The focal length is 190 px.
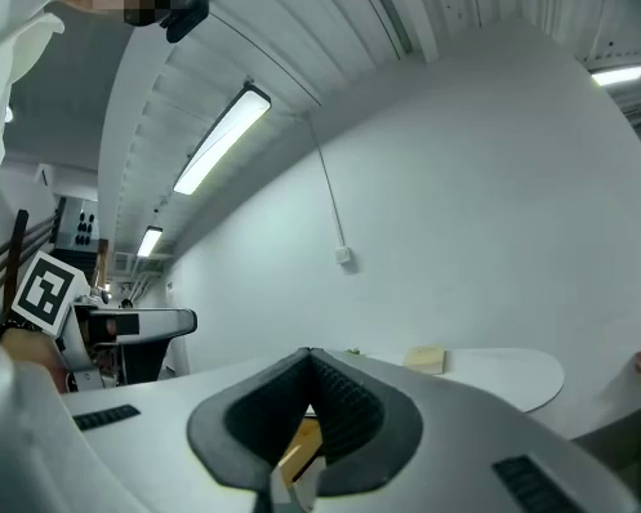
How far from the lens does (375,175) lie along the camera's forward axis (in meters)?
1.129

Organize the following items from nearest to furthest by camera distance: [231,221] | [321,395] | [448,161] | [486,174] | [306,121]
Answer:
[321,395] → [486,174] → [448,161] → [306,121] → [231,221]

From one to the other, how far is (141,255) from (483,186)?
15.394 feet

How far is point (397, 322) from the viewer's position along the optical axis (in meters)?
0.984

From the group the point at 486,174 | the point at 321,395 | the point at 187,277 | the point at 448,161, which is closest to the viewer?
the point at 321,395

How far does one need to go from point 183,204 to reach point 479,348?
340.2cm

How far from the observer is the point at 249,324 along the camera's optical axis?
5.674 ft

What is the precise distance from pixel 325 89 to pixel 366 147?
0.714 meters

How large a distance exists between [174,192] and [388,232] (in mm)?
2607

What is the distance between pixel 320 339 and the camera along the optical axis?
1.256 m

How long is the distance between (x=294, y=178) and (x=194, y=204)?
6.186ft

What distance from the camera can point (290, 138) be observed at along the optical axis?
162.9 centimetres

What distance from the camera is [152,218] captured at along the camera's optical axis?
98.65 inches

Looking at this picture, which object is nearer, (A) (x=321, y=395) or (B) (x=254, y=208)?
(A) (x=321, y=395)

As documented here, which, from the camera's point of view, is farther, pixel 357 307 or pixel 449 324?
pixel 357 307

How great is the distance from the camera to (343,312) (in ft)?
3.871

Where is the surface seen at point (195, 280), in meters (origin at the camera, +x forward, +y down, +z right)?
(2.632, 0.364, -1.897)

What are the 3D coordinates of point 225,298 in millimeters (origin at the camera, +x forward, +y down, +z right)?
(2039, 477, -1077)

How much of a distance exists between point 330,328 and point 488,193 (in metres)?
1.165

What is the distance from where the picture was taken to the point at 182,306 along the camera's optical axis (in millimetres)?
2971

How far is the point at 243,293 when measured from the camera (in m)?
1.826

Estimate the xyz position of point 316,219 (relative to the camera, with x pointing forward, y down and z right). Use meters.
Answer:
(1.366, -0.261, -0.026)

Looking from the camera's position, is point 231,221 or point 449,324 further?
point 231,221
